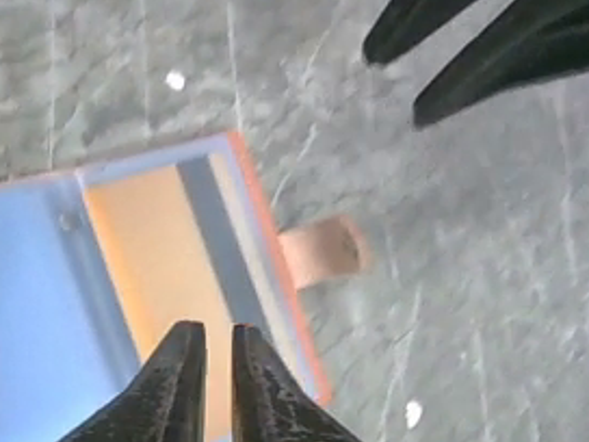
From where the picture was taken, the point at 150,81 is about 0.29 metres away.
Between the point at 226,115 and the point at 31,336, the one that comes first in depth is the point at 31,336.
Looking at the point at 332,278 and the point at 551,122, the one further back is the point at 551,122.
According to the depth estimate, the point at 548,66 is 0.25 metres from the camera.
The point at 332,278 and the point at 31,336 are 0.13 metres apart.
